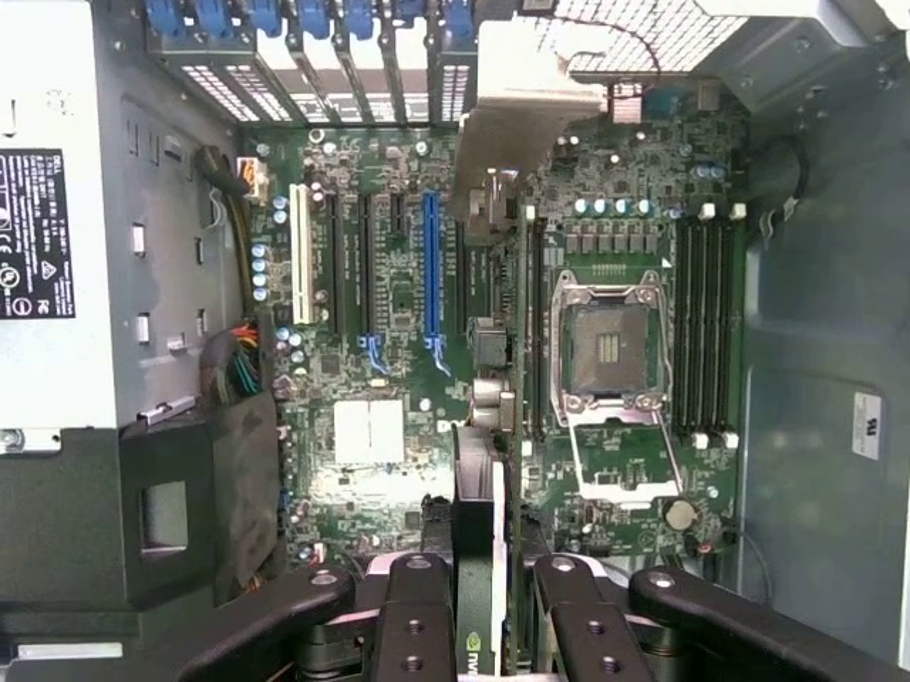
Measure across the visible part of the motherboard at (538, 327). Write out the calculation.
Physical size ≈ 30.3 cm
Endpoints: (276, 334), (740, 323)
Apparent size = √((740 - 276)² + (334 - 323)²) = 464 px
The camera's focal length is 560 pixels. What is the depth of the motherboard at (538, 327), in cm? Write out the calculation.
Depth = focal length × physical size / apparent size = 560 × 30.3 / 464 = 36.6 cm
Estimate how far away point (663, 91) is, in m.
0.345
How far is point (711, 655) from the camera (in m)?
0.090
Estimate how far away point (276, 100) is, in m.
0.305
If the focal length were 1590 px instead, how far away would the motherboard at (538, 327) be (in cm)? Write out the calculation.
Depth = focal length × physical size / apparent size = 1590 × 30.3 / 464 = 103.8 cm
